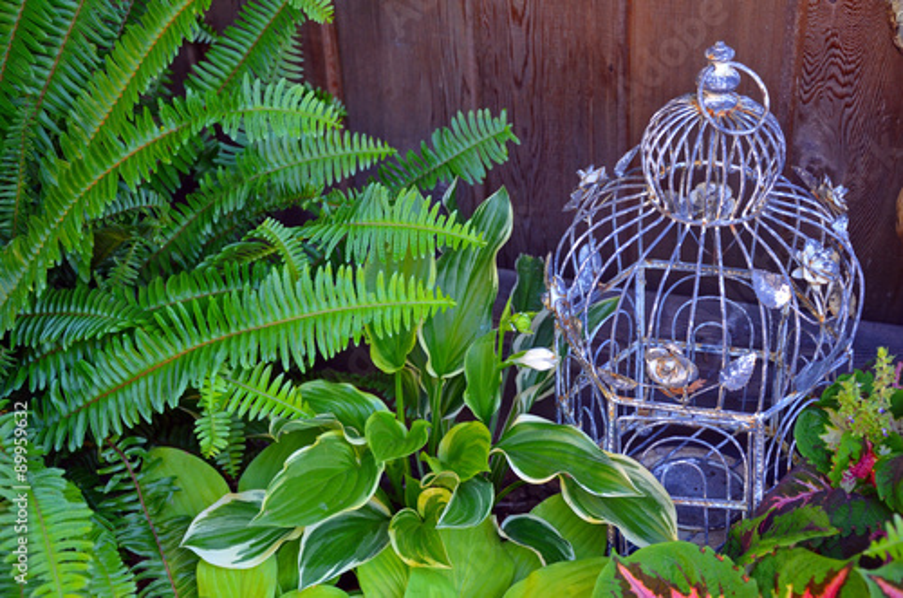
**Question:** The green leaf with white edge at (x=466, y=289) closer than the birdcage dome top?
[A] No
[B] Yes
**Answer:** [A] No

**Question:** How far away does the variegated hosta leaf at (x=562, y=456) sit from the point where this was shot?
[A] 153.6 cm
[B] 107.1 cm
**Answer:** [B] 107.1 cm

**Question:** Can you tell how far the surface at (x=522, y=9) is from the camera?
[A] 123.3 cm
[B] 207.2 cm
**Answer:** [A] 123.3 cm

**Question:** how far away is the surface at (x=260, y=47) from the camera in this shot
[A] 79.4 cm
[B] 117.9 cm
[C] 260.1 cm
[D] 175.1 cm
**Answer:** [B] 117.9 cm

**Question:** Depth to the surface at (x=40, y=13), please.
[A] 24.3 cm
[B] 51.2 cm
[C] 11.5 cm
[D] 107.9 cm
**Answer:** [D] 107.9 cm

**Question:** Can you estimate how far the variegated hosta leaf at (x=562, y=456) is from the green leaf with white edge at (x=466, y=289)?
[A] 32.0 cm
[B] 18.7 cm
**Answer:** [B] 18.7 cm

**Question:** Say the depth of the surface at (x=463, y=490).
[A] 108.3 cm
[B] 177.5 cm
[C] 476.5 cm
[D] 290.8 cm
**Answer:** [A] 108.3 cm

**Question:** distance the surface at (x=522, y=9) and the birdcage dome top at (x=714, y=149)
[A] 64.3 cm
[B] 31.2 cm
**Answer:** [B] 31.2 cm

